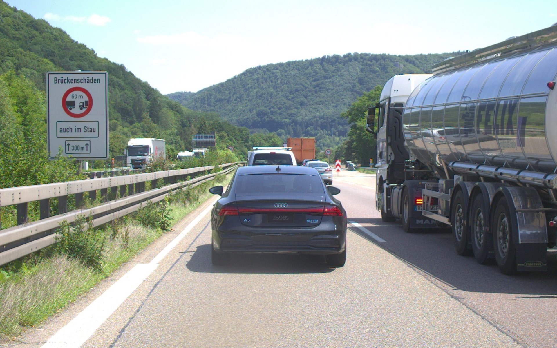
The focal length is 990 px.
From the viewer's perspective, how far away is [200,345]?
8.09m

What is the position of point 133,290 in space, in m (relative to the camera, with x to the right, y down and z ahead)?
(-1.64, 1.37, 11.43)

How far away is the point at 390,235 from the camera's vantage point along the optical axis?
784 inches

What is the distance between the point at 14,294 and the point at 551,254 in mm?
6471

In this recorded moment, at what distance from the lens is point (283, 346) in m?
8.23

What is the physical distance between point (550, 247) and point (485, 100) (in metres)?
3.70

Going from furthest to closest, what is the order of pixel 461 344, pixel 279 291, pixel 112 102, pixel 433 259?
1. pixel 112 102
2. pixel 433 259
3. pixel 279 291
4. pixel 461 344

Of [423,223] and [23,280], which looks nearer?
[23,280]

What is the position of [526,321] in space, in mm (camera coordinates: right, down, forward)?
(2389, 1432, 9504)

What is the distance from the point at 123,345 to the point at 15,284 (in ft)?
6.66

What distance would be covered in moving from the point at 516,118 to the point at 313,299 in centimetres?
420

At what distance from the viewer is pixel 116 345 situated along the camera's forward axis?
8132 millimetres

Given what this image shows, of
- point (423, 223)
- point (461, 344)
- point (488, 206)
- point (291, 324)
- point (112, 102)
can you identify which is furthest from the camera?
point (112, 102)

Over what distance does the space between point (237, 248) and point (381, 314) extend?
3.18 meters

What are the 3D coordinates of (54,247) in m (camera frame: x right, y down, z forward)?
(-2.67, 0.92, 12.00)

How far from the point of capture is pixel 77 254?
12091mm

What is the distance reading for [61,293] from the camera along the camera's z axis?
10051mm

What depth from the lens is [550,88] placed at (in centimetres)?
1209

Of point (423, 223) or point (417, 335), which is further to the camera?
point (423, 223)

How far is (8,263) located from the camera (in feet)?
32.1

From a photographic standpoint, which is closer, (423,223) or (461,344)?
(461,344)

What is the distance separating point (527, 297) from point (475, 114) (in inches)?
198

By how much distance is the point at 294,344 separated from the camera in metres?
8.24
